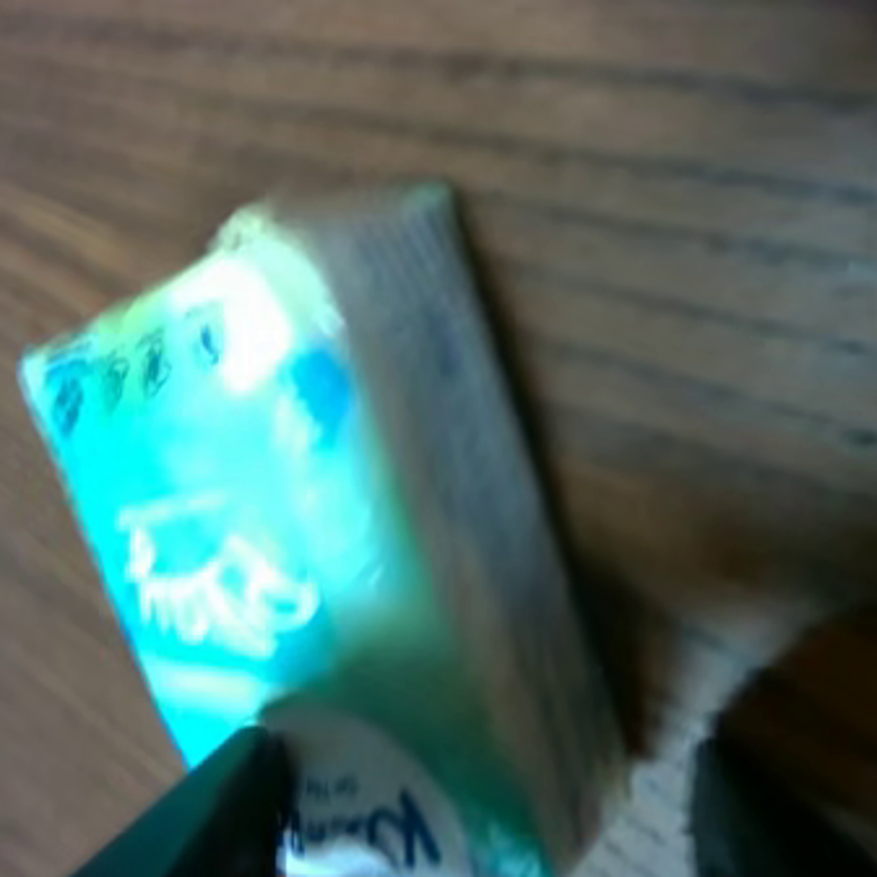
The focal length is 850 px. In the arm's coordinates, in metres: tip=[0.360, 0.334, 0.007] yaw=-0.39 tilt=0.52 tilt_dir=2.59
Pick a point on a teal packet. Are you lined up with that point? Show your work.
Teal packet: at (274, 417)
Spot straight below the gripper: (506, 774)
Offset right in the image ≈ -0.016 m
Offset up in the image ≈ 0.042 m
Image right, in the arm's axes = (cos(yaw), sin(yaw)) = (cos(-0.39), sin(-0.39)) = (0.925, -0.380)
Image up, in the arm's axes = (-sin(yaw), cos(yaw)) = (0.380, 0.925)
Move = offset right × image right + offset up × image up = -0.016 × (0.925, -0.380) + 0.042 × (0.380, 0.925) = (0.001, 0.045) m
Goal = tip + move = (0.360, 0.334) + (0.001, 0.045) = (0.361, 0.379) m
Length of the move = √(0.001² + 0.045²) = 0.045 m
Lined up (within 0.02 m)? 0.045 ≥ 0.02, so no
